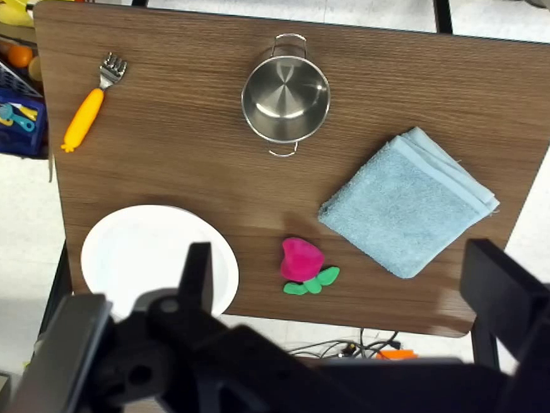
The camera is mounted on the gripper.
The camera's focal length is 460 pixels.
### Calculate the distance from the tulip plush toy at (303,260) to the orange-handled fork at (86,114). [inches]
Approximately 13.5 inches.

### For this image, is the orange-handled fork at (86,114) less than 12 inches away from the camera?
No.

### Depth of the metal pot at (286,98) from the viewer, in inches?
Its depth is about 21.5 inches.

